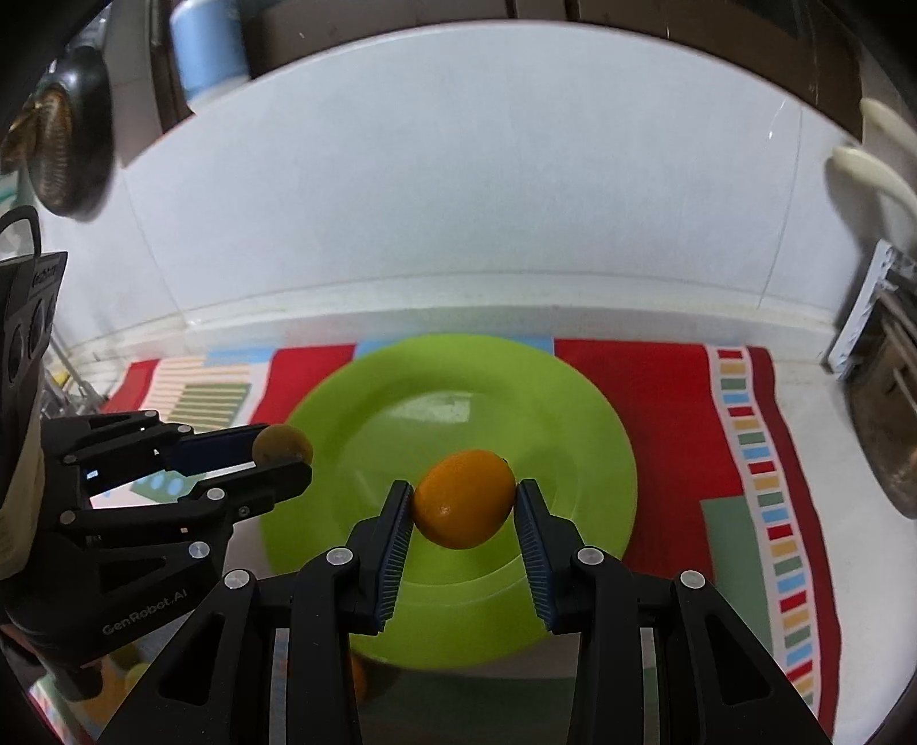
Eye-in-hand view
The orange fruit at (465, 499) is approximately 3.6 cm in width.
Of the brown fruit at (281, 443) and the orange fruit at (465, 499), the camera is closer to the orange fruit.
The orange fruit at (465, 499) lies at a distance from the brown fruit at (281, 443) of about 9.3 cm.
